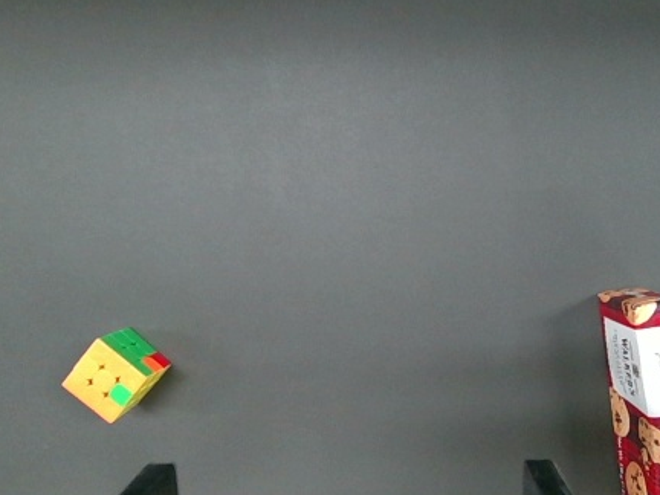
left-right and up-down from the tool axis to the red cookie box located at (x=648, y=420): right by 22 cm and down by 12 cm
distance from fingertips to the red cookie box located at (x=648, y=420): 39 cm
